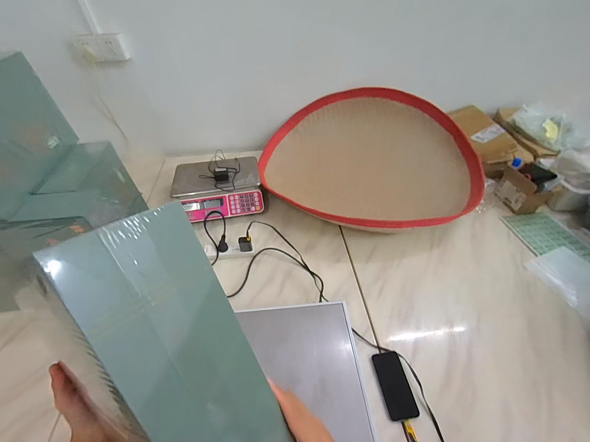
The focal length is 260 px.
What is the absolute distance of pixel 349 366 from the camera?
56.0 cm

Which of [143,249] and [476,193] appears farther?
[476,193]

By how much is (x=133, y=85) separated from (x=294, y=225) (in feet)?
3.455

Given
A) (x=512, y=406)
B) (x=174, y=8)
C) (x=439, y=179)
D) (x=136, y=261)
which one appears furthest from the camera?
(x=174, y=8)

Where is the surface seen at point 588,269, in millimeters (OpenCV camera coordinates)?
(942, 155, 846)

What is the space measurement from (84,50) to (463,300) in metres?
1.576

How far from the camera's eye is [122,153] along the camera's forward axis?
1.359 m

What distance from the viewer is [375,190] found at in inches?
45.63

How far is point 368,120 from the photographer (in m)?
1.283

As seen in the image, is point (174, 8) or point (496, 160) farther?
point (174, 8)

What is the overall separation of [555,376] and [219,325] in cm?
87.5

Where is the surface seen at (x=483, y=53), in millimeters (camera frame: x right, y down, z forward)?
(1002, -893, 1400)

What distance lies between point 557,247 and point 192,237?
121.1cm

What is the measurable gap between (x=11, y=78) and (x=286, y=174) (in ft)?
2.924

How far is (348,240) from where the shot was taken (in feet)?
3.213

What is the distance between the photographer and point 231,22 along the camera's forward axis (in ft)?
4.439

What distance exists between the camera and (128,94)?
1.265 m

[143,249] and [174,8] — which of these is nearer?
[143,249]

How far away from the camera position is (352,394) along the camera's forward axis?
1.718ft

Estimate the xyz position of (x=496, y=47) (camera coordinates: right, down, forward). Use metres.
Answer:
(1.027, -0.890, 1.346)

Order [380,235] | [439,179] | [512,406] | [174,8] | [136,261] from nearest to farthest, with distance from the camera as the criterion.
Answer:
[136,261], [512,406], [380,235], [439,179], [174,8]

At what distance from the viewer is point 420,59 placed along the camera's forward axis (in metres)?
1.655

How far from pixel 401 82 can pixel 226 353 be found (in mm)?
2033
